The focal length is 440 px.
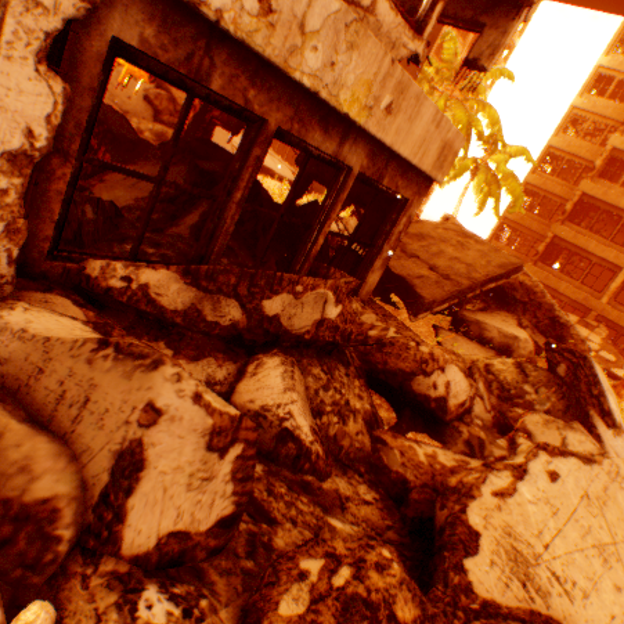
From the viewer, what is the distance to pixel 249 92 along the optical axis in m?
3.55

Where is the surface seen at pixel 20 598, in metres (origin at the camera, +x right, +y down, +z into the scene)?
(-1.30, 1.29, 2.02)

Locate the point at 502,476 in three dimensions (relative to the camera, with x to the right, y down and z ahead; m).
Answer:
(1.36, 1.17, 3.07)

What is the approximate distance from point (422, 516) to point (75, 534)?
2.29 metres

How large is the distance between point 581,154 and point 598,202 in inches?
277

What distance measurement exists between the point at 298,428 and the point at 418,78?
1055 inches

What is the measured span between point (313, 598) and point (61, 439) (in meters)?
1.52

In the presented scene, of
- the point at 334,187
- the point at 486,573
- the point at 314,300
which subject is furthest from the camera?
the point at 334,187

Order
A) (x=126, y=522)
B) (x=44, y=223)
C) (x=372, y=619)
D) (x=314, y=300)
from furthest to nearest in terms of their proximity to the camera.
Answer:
1. (x=314, y=300)
2. (x=44, y=223)
3. (x=126, y=522)
4. (x=372, y=619)

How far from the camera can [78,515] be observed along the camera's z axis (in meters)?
2.23

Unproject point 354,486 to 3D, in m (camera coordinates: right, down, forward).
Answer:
(0.36, 1.43, 3.59)

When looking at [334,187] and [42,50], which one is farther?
[334,187]

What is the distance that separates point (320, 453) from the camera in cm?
351

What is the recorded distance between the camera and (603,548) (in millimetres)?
2781

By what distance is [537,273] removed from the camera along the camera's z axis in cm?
2895

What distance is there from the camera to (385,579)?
7.60ft

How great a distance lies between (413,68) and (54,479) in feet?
87.3

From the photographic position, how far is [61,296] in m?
3.20

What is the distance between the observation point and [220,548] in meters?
2.60

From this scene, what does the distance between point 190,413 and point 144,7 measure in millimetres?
2444

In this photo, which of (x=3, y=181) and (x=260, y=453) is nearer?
(x=3, y=181)

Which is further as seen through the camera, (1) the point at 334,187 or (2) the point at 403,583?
(1) the point at 334,187

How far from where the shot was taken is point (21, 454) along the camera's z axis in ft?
7.15
